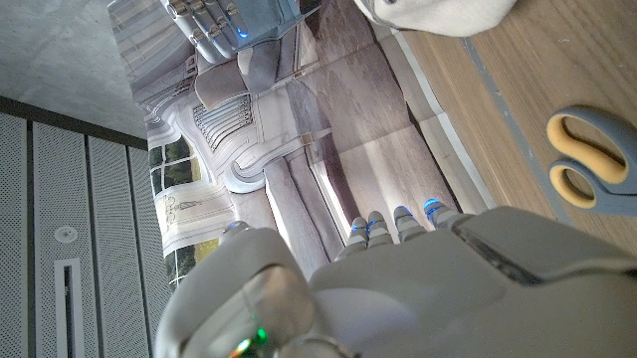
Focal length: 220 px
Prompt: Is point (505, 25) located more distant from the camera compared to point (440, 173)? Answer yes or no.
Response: No

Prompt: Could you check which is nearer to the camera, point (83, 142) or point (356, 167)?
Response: Point (83, 142) and point (356, 167) differ in depth, and the closer of them is point (356, 167).

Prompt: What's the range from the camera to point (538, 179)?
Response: Measured from the camera, point (538, 179) is 24.6 cm away.

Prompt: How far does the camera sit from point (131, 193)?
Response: In this image, the depth of point (131, 193) is roughly 127.4 cm.

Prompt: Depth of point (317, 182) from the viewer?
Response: Looking through the camera, point (317, 182) is about 48.5 cm away.

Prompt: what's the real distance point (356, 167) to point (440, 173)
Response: A straight line from point (356, 167) to point (440, 173) would be 15.4 cm long.

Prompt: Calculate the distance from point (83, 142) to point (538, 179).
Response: A straight line from point (83, 142) to point (538, 179) would be 178.2 cm long.

